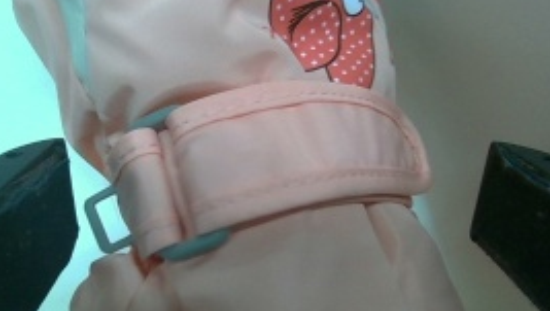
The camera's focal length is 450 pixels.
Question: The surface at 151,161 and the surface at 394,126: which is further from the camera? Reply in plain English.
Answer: The surface at 394,126 sits farther back.

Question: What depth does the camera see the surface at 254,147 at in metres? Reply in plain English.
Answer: Approximately 0.074 metres.

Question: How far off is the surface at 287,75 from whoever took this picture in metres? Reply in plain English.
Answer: 0.083 metres or so.

